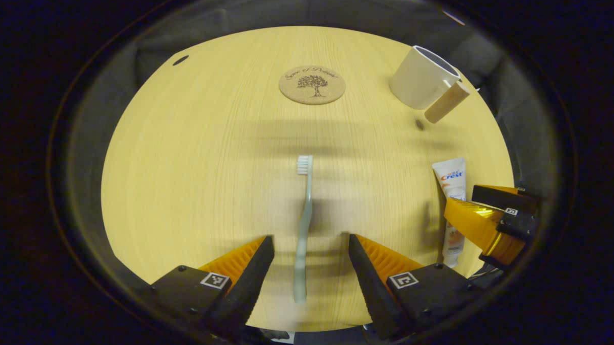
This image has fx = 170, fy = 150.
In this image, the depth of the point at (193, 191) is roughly 17 centimeters.
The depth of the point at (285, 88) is 22 centimeters.
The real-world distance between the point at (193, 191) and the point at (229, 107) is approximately 15 centimeters.
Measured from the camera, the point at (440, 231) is 17 centimeters away.
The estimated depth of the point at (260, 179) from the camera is 18 centimeters.
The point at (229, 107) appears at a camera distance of 21 centimeters.
